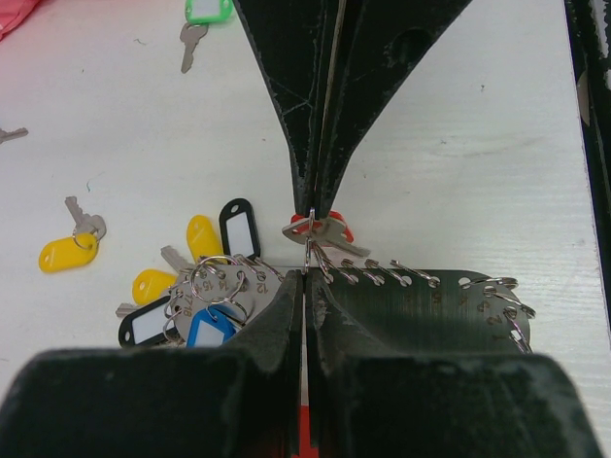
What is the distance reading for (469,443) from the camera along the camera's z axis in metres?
0.028

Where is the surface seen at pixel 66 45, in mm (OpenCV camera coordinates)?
(-222, -171, 352)

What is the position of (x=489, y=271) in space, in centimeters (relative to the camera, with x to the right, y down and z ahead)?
(8.4, 2.0, 17.1)

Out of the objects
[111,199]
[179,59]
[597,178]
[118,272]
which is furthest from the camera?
[179,59]

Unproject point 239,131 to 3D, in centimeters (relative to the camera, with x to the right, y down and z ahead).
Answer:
(-4.3, -6.3, 24.7)

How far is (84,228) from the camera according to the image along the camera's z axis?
0.254 meters

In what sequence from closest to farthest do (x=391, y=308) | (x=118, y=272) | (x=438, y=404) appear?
(x=438, y=404) < (x=391, y=308) < (x=118, y=272)

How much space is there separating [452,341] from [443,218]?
0.073 m

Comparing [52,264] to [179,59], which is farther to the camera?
[179,59]

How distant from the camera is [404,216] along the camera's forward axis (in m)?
0.193

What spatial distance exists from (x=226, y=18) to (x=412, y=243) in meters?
0.231

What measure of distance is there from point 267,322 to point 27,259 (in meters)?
0.251

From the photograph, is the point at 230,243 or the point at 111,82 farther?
the point at 111,82

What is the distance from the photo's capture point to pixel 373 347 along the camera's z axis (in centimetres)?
7.6

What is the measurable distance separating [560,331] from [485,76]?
0.454 ft

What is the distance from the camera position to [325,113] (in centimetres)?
9.5

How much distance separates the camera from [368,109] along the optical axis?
0.092 metres

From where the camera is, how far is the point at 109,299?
0.230 metres

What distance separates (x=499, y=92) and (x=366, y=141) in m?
0.075

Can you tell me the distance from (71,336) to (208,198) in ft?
0.383

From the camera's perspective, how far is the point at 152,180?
255 millimetres

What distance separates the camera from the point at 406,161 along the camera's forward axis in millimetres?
203

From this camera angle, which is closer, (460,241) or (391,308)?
(391,308)
